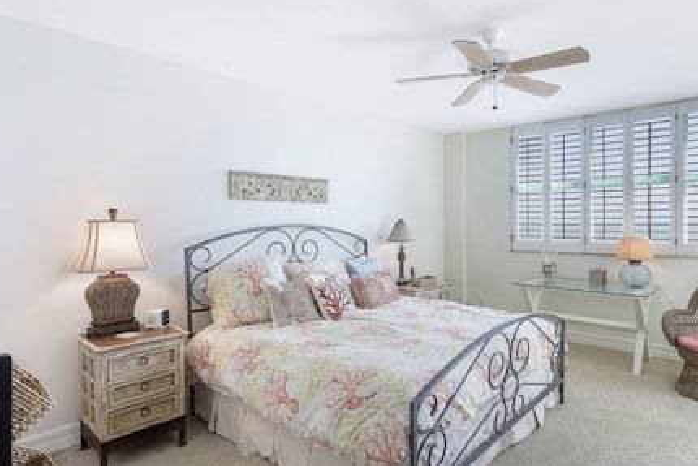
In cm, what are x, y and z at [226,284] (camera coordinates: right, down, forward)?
(-87, 39, 332)

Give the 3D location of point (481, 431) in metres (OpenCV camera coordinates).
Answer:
(0.75, 1.10, 2.25)

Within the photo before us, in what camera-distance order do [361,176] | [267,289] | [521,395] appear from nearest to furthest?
[521,395] < [267,289] < [361,176]

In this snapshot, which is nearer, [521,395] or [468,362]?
[468,362]

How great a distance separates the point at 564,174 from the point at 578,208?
437 mm

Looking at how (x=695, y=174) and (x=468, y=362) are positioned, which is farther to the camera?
(x=695, y=174)

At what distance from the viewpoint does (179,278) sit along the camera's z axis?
3.52 meters

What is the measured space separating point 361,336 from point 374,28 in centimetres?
195

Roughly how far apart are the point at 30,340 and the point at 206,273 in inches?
43.6

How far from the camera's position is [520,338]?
263 centimetres

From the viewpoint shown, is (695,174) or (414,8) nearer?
(414,8)

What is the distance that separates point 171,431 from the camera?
9.63ft

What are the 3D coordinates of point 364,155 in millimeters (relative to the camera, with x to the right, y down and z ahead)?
(214, -871, 4759)

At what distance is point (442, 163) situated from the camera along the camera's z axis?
5.74 m

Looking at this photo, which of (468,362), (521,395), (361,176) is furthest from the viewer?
(361,176)

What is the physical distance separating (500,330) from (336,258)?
7.61 feet

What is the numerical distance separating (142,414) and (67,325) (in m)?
0.80

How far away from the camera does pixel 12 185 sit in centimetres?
288

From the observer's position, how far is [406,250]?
5.28 meters

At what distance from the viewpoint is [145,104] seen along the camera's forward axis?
11.0 ft

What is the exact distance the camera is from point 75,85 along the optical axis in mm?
3086

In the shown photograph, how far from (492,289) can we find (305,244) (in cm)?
260

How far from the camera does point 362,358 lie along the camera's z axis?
229 cm
